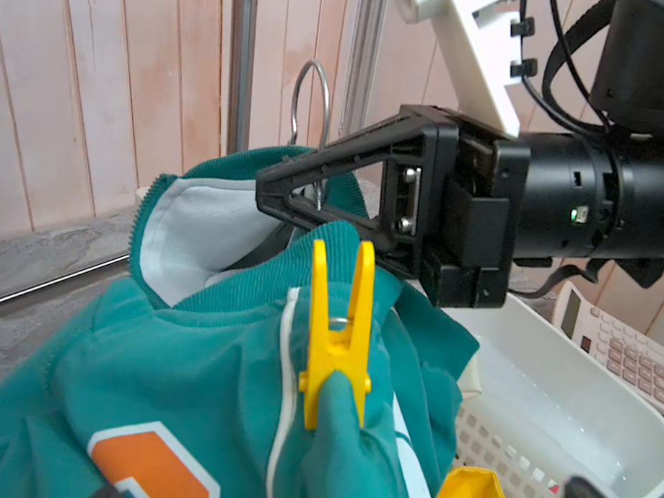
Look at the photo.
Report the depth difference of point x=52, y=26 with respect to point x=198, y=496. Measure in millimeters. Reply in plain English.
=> Along the optical axis, point x=52, y=26 is offset behind point x=198, y=496 by 390 millimetres.
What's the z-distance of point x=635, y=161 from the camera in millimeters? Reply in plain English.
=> Point x=635, y=161 lies at roughly 207 millimetres from the camera.
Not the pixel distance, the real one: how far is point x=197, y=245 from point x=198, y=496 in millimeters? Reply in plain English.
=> Straight-line distance, point x=197, y=245 to point x=198, y=496: 186 millimetres.
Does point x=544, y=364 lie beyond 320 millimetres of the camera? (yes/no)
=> yes
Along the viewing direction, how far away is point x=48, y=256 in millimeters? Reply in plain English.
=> Point x=48, y=256 sits 556 millimetres from the camera.
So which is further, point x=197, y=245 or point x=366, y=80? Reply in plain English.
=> Between point x=197, y=245 and point x=366, y=80, the one lying at greater depth is point x=366, y=80.
